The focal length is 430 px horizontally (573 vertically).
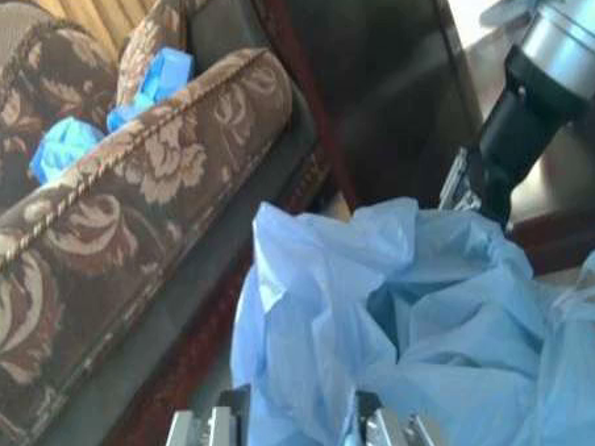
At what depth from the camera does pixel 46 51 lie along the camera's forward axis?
57.75 inches

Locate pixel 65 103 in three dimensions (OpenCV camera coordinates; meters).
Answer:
(-0.774, -0.299, 1.410)

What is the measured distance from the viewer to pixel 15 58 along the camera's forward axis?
4.560 feet

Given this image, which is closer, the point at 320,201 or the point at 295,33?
the point at 295,33

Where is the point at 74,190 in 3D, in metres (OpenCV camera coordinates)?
(-0.367, -0.041, 0.691)

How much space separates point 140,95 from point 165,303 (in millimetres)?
562

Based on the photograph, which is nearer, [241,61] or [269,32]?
[241,61]

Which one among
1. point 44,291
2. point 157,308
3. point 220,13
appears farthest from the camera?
point 220,13

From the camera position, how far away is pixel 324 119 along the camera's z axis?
732mm

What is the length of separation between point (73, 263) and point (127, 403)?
8.78 inches

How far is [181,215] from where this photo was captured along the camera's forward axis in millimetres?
811

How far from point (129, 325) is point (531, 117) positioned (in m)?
0.600

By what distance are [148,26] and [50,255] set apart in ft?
2.979

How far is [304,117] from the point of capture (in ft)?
4.553

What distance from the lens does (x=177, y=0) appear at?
133.0cm

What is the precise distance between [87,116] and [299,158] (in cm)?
73.2

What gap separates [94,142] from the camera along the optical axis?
1.163 meters

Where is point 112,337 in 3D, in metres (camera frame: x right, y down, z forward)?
(-0.294, 0.136, 0.660)

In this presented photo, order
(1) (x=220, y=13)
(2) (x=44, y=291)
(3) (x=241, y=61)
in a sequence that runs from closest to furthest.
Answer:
(2) (x=44, y=291), (3) (x=241, y=61), (1) (x=220, y=13)

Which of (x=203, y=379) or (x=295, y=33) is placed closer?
(x=295, y=33)

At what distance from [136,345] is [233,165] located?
14.29 inches

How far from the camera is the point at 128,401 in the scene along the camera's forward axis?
740 millimetres

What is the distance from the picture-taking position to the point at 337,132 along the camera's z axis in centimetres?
74.0
